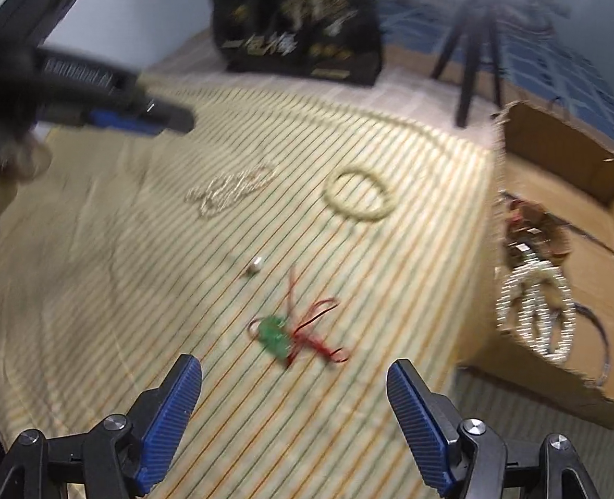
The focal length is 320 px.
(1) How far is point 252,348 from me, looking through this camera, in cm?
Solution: Around 18.6cm
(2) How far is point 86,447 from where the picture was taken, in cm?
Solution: Around 5.3cm
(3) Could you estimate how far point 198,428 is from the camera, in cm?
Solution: Around 15.7cm
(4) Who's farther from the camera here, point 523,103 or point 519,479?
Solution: Point 523,103
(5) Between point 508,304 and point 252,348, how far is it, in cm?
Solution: Around 16.8cm
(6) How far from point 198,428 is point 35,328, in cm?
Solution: Around 18.2cm
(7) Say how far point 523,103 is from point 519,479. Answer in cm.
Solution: Around 32.0cm
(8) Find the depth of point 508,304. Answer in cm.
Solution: Around 17.8cm
